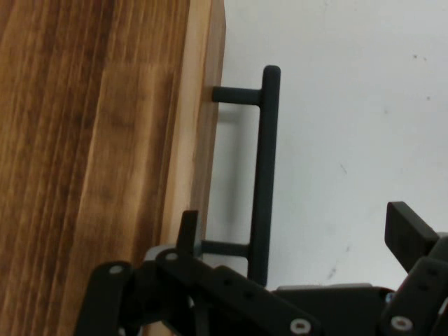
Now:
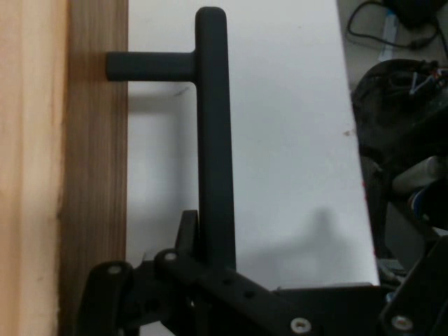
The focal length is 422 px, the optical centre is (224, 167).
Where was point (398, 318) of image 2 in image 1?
on the gripper
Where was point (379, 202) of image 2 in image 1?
out of view
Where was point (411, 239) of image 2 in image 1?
moved
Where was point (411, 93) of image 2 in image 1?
out of view
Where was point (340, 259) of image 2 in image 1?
out of view
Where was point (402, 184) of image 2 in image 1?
out of view
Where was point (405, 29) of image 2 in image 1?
out of view
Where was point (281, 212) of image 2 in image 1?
out of view
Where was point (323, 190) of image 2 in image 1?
out of view
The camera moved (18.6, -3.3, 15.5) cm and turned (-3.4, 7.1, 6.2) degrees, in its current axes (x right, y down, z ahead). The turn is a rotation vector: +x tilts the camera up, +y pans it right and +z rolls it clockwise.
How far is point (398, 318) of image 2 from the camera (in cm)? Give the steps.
In image 1: it moves with the camera, so can't triangulate
Depth: about 9.5 cm
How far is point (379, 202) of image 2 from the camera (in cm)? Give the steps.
In image 1: out of view, so can't triangulate
Depth: about 63.3 cm
